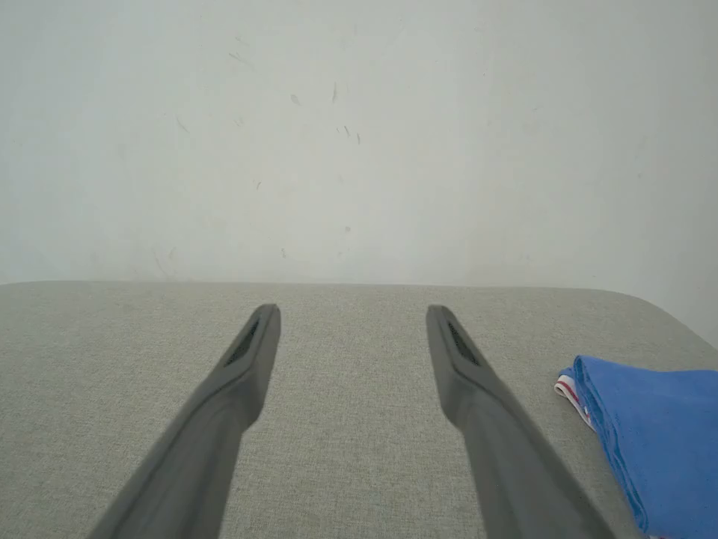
<question>Give the pixel coordinates of the blue garment.</question>
<answer>708,450</answer>
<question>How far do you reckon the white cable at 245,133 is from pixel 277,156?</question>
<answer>Not found</answer>
<question>Give me the depth of pixel 602,372.</question>
<answer>28.1 cm</answer>
